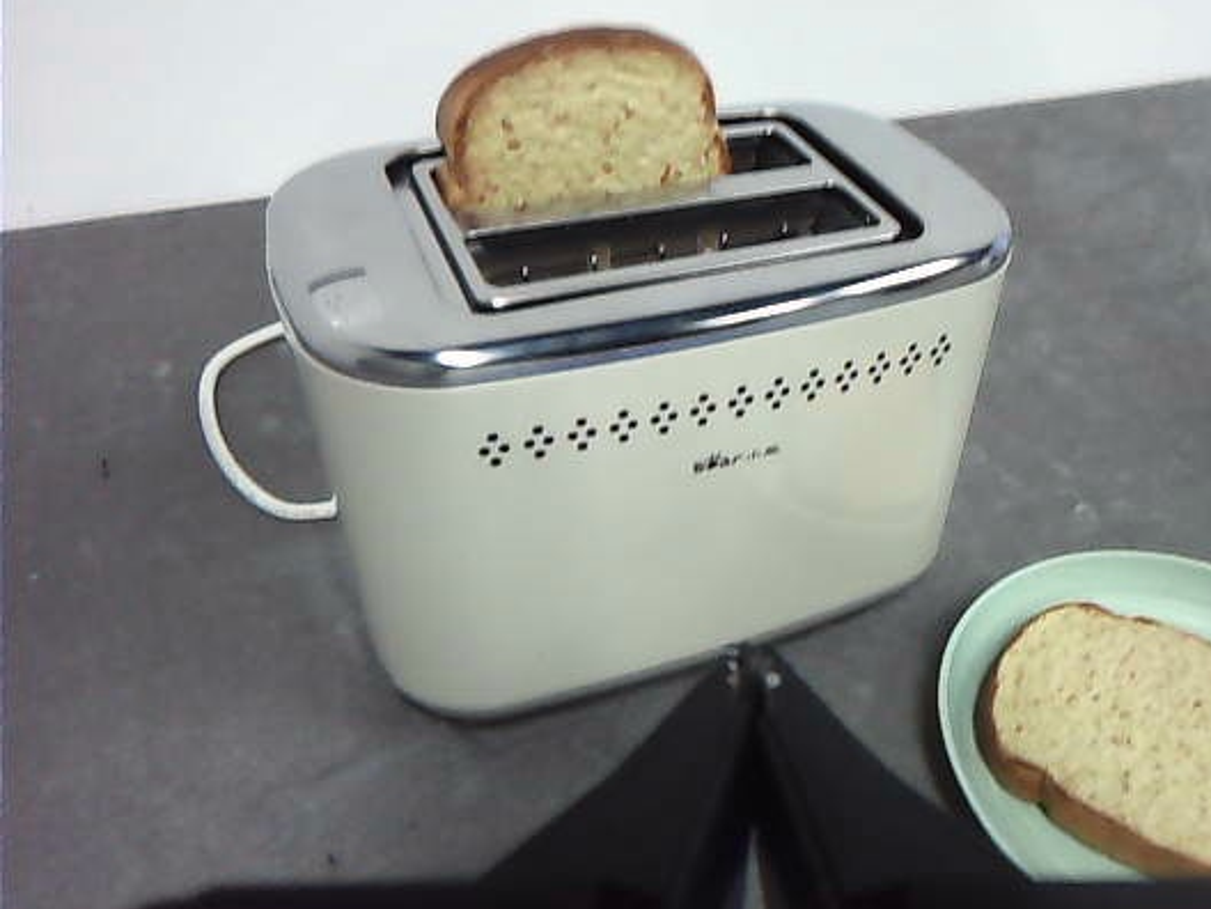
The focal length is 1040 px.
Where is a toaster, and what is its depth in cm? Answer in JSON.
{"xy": [645, 434], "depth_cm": 33.4}
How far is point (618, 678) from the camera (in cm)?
41.3
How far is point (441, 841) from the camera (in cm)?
37.9
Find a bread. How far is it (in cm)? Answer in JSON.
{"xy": [1163, 749], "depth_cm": 40.1}
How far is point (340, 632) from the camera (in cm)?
45.0
